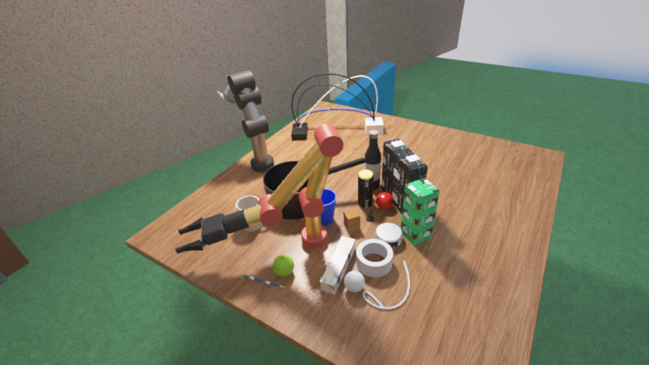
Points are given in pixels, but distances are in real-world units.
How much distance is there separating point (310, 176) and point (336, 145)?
5.13 inches

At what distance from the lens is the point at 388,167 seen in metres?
1.252

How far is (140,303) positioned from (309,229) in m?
1.502

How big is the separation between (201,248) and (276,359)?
1047mm

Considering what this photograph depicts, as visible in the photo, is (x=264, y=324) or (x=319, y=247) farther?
(x=319, y=247)

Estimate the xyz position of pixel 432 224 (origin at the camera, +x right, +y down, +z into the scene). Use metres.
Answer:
(0.331, 0.130, 1.110)

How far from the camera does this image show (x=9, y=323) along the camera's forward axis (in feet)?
6.617

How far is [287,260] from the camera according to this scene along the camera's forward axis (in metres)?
1.034

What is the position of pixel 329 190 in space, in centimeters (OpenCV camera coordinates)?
(1.6, 2.8, 121.1)

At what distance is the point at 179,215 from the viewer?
130.1 centimetres

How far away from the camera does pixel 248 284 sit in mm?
1039

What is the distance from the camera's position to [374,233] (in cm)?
117.7

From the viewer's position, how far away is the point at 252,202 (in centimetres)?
123.5

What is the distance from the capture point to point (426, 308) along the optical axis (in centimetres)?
94.7

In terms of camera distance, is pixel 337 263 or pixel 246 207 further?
pixel 246 207

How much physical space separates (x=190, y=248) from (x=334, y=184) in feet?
1.971

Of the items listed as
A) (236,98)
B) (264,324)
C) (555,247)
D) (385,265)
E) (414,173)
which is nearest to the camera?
(264,324)
